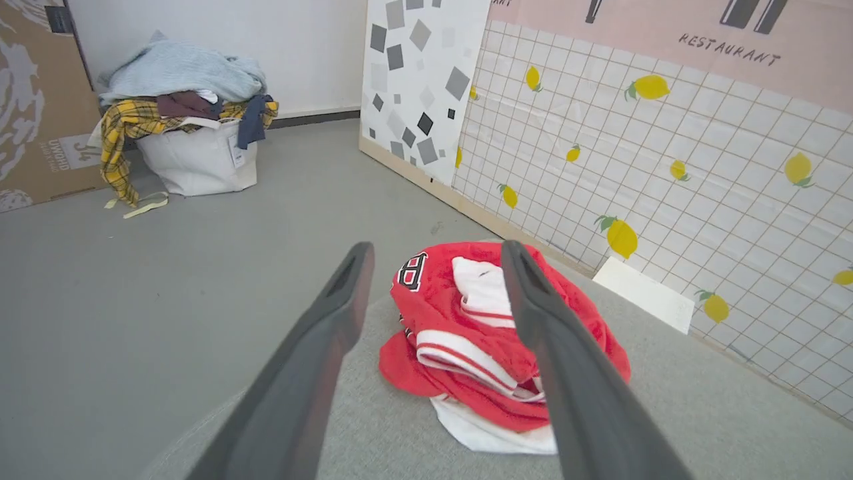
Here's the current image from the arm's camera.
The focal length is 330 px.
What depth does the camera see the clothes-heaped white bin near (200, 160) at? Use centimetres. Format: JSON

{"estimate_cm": 102}

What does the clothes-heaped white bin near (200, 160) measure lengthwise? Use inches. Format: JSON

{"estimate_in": 13}

